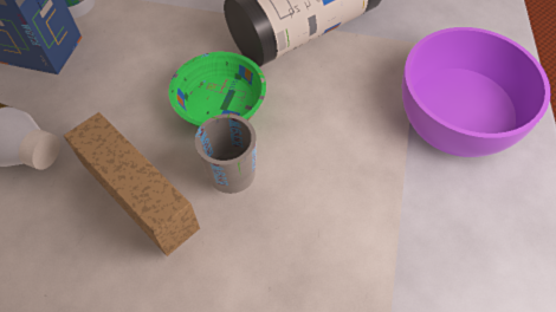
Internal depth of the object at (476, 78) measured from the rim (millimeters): 42 millimetres
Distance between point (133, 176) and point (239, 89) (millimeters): 141 millimetres
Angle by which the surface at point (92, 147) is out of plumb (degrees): 90 deg
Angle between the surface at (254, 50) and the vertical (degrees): 0 deg
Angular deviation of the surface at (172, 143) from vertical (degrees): 90 deg
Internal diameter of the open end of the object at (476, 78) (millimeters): 112 millimetres
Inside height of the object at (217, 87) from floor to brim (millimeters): 20 millimetres
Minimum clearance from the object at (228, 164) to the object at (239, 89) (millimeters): 10 millimetres
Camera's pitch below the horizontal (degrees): 59 deg
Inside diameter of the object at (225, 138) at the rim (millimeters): 39 millimetres
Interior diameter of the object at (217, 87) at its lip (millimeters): 78 millimetres
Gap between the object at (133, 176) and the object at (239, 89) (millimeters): 50 millimetres
